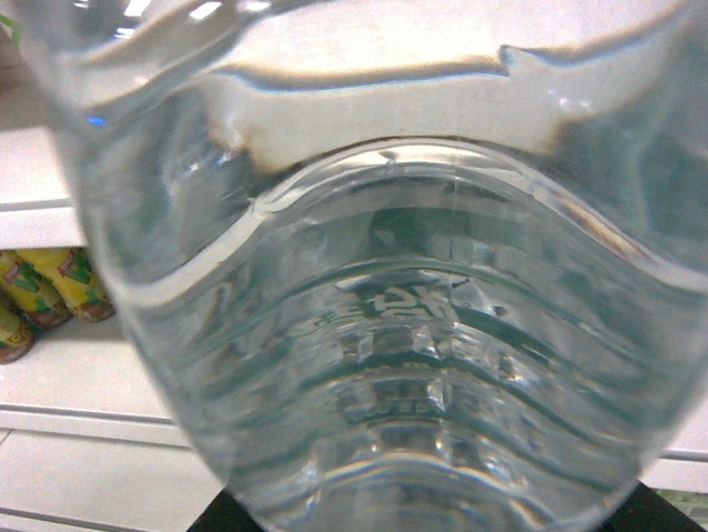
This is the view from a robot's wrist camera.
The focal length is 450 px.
Q1. Estimate the distance between the camera and point (87,314). [mm] Digits only.
A1. 640

Q2. distance camera point (163,431)
[mm] Digits only.
A2. 503

Q3. Point (102,423) vs point (61,214): how much deeper into the scene is the first in mm? Digits only.
A3. 241

Q4. What distance separates point (23,324) from the camera in mm? Digits only.
A4. 636

Q5. Compared with point (50,347), is point (40,230) closer to the camera? (yes/no)
A5. yes

Q6. Estimate how far point (61,214) lies from point (87,314) in the physical scene. [mm] Digits only.
A6. 420

Q7. how far point (163,431) from point (23,324)
[mm] Digits only.
A7. 307

